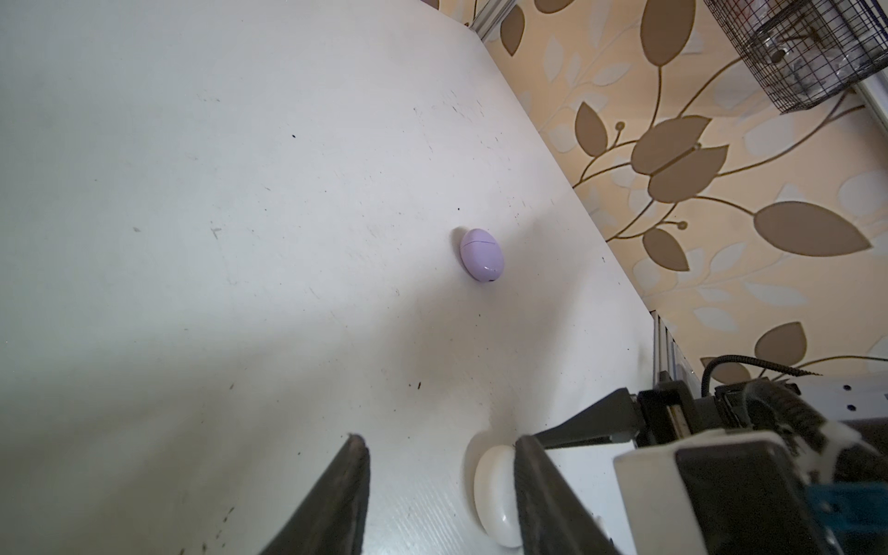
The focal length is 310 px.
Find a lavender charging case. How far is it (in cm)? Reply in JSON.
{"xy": [479, 247], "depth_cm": 28.0}
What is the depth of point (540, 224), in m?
0.455
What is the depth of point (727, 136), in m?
0.568
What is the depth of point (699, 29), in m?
0.550
